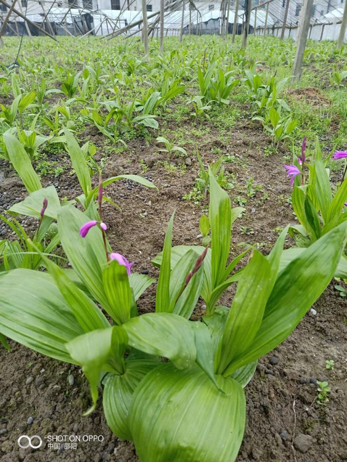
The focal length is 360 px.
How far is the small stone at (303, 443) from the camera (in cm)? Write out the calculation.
Edge pixels: (303, 433), (303, 452)
True size ≈ 2.3 cm
Size in the image = 452 − 433 = 19 px
Depth = focal length × true size / size in the image = 360 × 2.3 / 19 = 43.6 cm
